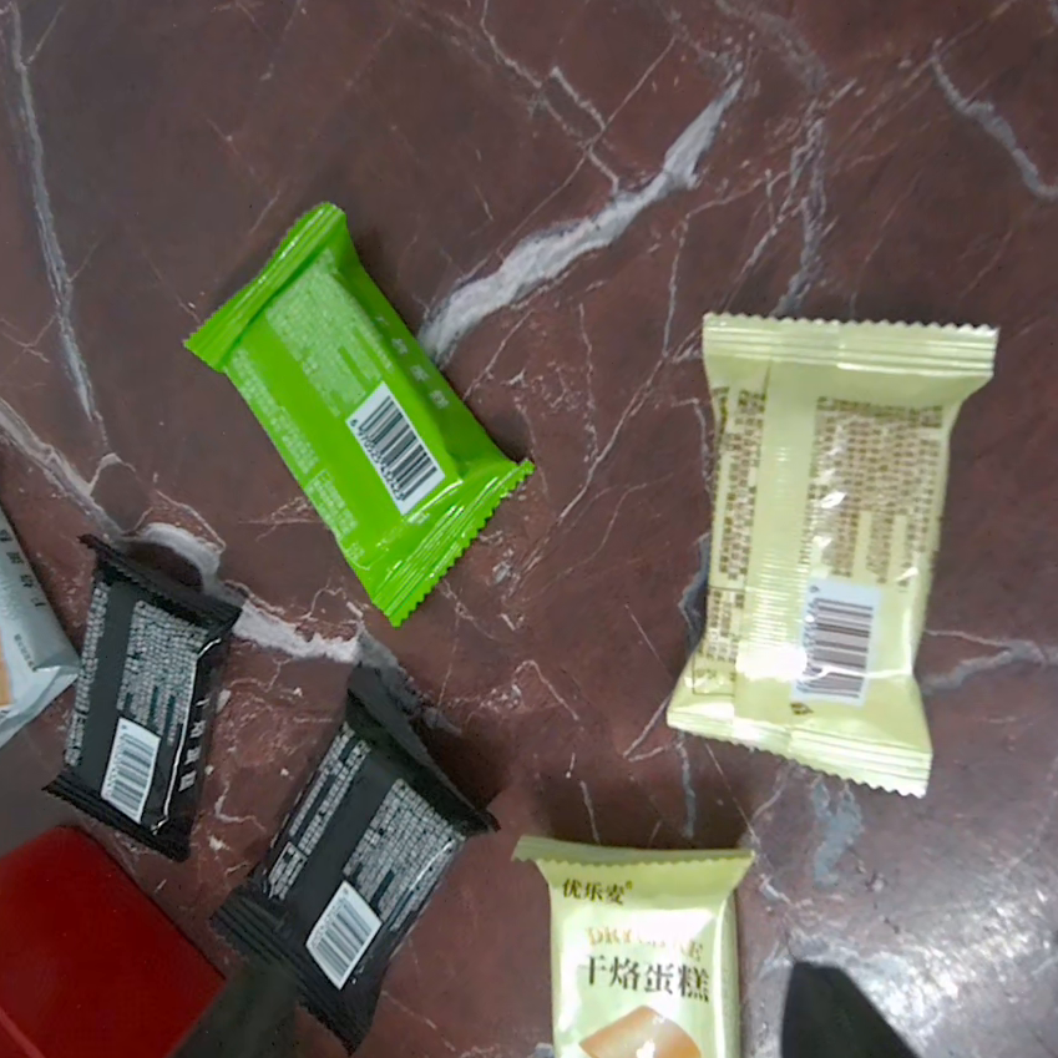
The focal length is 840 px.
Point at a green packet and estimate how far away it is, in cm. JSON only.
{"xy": [400, 470], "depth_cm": 20.2}
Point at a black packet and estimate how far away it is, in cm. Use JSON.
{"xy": [160, 631], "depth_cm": 23.7}
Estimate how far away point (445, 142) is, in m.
0.203
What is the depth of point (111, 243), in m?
0.243
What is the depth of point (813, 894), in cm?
19.5
